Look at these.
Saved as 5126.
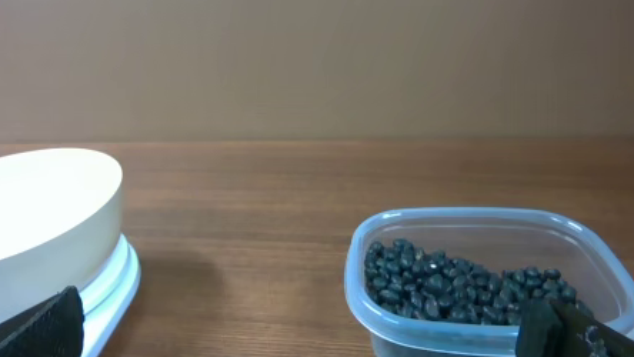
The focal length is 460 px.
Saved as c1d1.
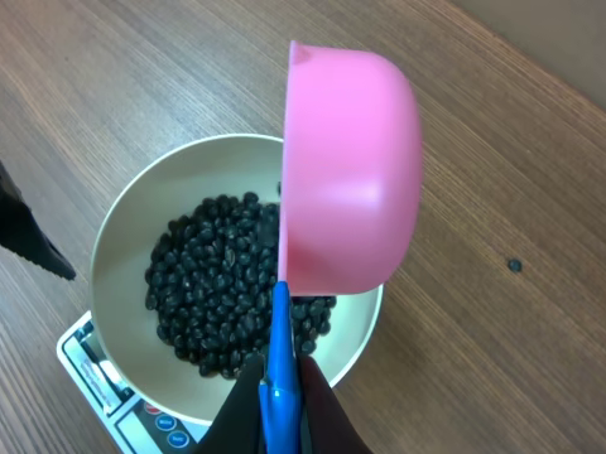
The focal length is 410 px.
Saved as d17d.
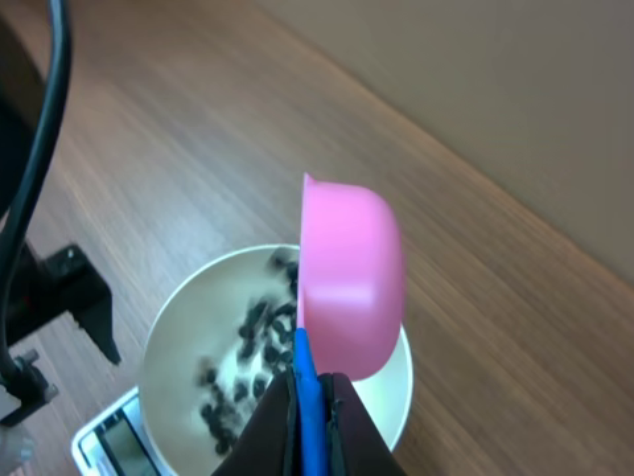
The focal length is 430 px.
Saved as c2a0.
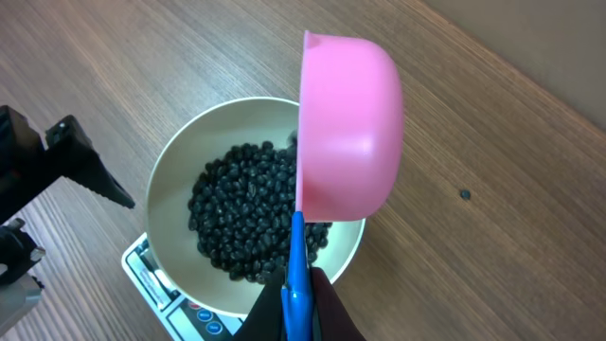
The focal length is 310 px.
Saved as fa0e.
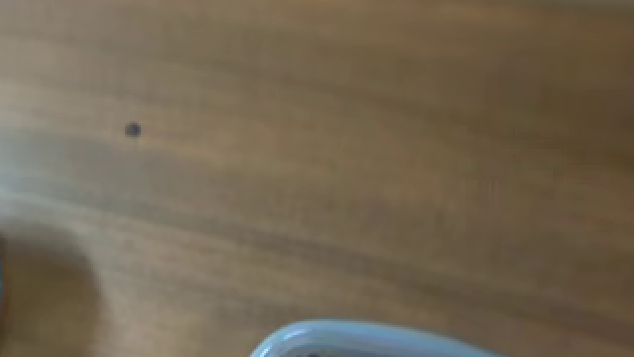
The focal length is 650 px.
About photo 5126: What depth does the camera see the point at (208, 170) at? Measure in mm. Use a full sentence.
The point at (208, 170) has a depth from the camera of 568 millimetres.

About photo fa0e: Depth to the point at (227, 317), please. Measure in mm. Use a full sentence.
The point at (227, 317) lies at roughly 405 millimetres from the camera.

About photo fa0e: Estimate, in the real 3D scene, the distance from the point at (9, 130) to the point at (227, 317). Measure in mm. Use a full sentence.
The direct distance between the point at (9, 130) and the point at (227, 317) works out to 226 millimetres.

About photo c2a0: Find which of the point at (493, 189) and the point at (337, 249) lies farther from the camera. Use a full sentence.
Between the point at (493, 189) and the point at (337, 249), the greater distance from the camera belongs to the point at (493, 189).

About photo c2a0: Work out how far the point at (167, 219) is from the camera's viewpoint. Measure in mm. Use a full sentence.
From the lens, the point at (167, 219) is about 248 millimetres away.

